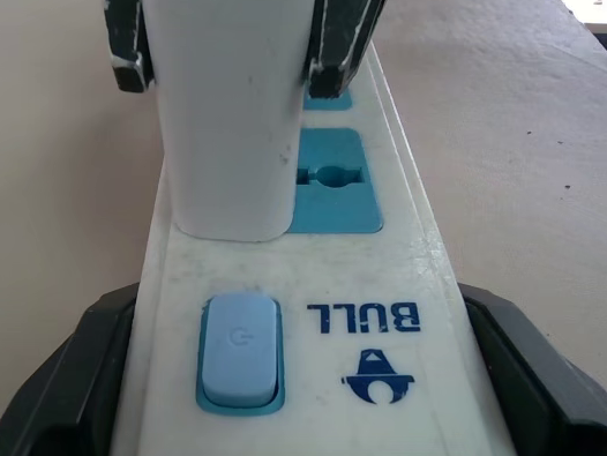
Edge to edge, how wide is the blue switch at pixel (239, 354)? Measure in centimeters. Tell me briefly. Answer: 1.2 cm, roughly.
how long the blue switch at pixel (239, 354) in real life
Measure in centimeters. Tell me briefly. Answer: Estimated 1.9 cm.
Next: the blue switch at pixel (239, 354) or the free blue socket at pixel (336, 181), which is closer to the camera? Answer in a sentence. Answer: Pretty sure it's the blue switch.
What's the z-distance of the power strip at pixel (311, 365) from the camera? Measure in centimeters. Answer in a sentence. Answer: The power strip at pixel (311, 365) sits about 7.1 cm away.
